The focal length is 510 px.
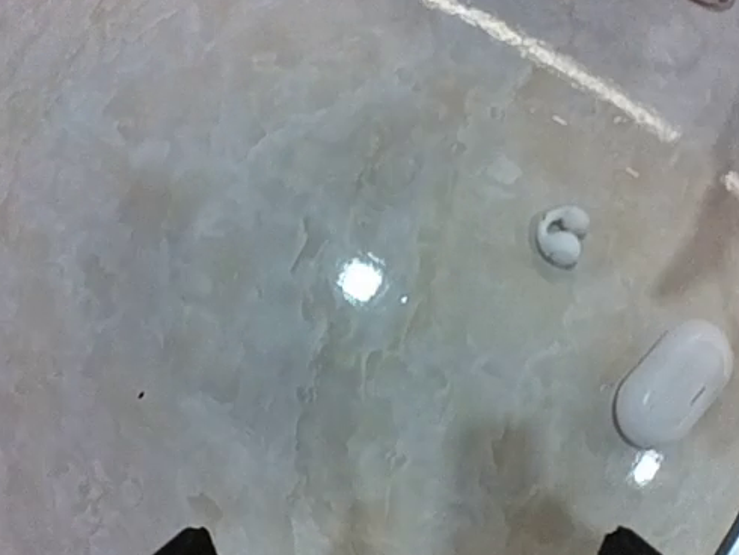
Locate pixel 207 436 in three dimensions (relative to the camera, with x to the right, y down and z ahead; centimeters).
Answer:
(-7.8, 7.5, 23.0)

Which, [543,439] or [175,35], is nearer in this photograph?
[543,439]

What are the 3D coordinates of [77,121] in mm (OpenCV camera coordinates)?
(-177, -95, 268)

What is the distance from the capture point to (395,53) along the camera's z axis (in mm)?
254

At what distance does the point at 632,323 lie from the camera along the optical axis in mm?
220

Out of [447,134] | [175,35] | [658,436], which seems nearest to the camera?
[658,436]

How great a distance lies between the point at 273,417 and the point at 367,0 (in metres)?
0.23

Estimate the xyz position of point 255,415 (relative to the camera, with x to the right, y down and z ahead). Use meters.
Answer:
(-0.054, 0.064, 0.230)

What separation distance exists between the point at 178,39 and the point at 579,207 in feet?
0.80

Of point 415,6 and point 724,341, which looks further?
point 415,6

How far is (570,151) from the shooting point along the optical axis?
0.778 ft

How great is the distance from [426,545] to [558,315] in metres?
0.12

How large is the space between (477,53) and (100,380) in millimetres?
261

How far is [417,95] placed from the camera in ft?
0.82

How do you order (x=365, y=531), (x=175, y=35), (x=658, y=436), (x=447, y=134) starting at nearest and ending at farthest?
(x=658, y=436) < (x=365, y=531) < (x=447, y=134) < (x=175, y=35)

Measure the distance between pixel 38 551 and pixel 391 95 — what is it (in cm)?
32.3

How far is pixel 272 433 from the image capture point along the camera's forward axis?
228 mm

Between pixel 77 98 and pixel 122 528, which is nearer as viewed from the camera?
pixel 122 528

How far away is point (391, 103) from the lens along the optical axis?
0.818ft

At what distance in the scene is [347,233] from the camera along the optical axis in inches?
9.45

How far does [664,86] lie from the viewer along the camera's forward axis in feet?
0.78

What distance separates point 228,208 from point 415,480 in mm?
157

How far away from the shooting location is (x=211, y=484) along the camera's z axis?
22.6 cm
